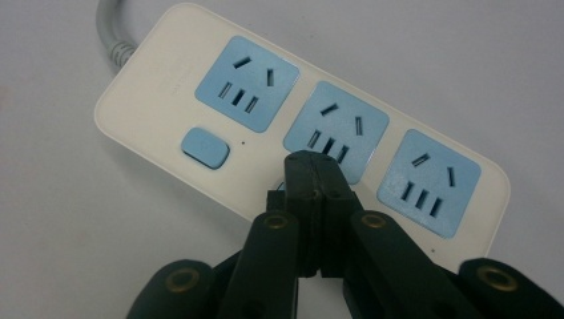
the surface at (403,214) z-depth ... 11 centimeters
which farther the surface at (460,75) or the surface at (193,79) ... The surface at (460,75)
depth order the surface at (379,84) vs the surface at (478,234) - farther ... The surface at (379,84)
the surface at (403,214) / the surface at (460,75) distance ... 10 centimeters
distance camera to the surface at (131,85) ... 12 centimeters
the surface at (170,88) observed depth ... 12 centimeters
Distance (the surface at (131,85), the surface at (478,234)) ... 15 centimeters
